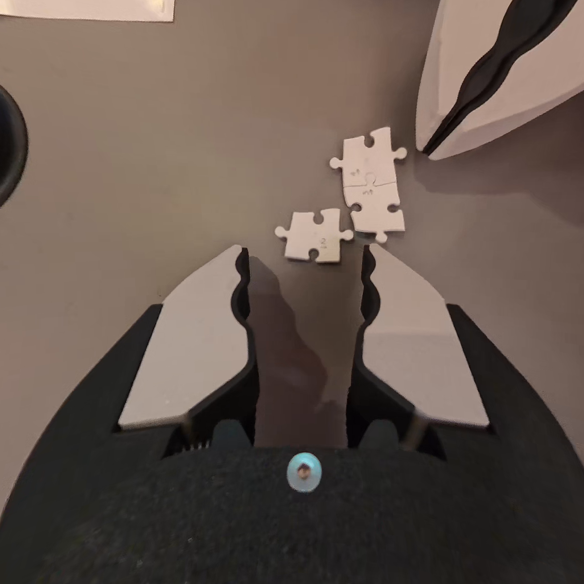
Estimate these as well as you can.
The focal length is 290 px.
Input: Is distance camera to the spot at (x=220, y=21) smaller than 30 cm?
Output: yep
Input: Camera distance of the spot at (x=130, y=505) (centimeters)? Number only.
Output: 5.0
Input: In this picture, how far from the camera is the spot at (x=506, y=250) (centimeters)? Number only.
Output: 14.6
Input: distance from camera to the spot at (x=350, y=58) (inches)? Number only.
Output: 5.9
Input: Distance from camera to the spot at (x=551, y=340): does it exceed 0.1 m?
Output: yep
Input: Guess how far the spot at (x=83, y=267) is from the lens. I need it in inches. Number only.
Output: 6.2
